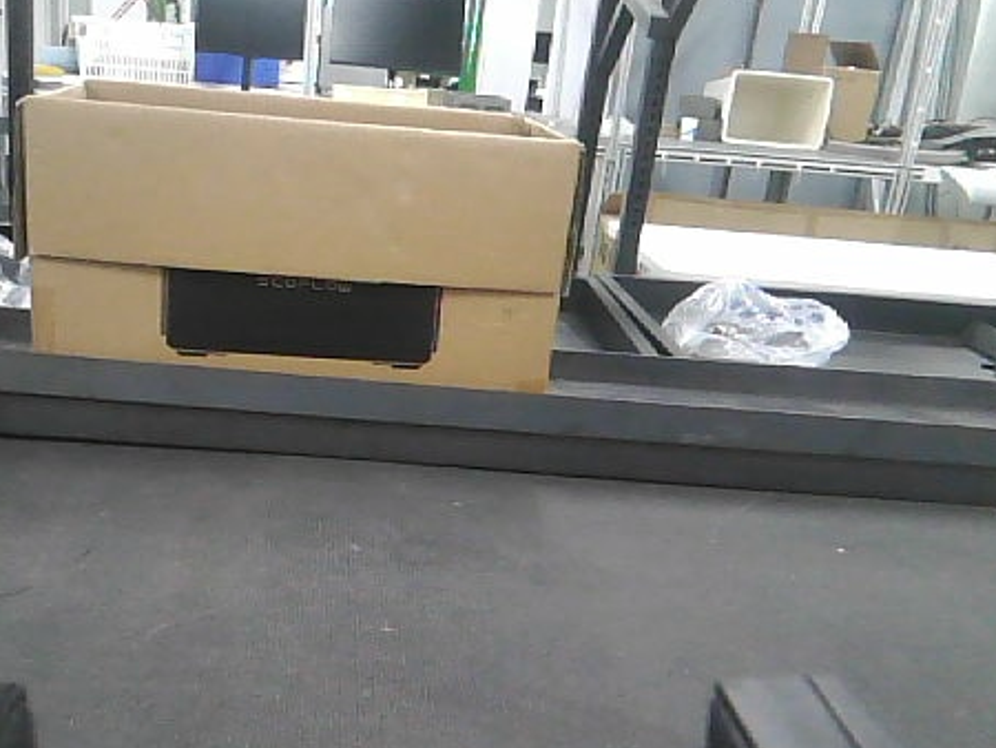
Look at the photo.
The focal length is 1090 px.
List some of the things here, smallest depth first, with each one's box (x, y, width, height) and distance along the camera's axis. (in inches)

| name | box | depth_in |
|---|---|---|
| brown cardboard box | [20, 82, 560, 307] | 35.2 |
| clear plastic bag | [662, 281, 188, 86] | 67.2 |

